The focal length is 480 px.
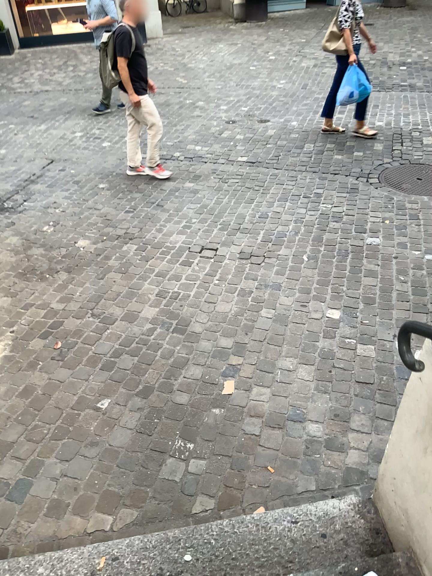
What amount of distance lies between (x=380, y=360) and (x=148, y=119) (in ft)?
10.7

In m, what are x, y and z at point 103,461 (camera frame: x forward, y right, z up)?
(2.18, -0.51, -0.82)

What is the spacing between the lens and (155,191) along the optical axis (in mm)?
4688

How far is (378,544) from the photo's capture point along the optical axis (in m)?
1.69

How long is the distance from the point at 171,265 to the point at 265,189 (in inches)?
61.6

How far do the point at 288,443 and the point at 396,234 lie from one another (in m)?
2.21

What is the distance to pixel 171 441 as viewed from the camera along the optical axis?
7.41 ft

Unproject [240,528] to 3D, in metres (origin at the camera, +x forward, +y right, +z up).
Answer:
(1.78, 0.10, -0.92)

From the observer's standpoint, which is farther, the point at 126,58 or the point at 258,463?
the point at 126,58

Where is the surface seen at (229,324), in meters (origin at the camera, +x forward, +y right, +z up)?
(2.95, 0.09, -0.26)

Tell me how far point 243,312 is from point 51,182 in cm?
297

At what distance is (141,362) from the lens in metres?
2.71

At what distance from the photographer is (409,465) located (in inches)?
59.4

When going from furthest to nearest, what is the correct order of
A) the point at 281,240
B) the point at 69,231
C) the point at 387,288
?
the point at 69,231
the point at 281,240
the point at 387,288

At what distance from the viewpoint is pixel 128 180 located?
493cm

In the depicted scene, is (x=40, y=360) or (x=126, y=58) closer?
(x=40, y=360)

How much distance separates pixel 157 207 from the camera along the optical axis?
439 cm

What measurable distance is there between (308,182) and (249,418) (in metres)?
3.00

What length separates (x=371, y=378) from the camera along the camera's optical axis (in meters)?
2.52

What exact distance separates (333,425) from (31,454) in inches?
55.8

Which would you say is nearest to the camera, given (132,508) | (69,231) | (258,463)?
(132,508)

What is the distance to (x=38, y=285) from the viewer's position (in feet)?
11.2

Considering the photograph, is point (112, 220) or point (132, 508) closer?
point (132, 508)
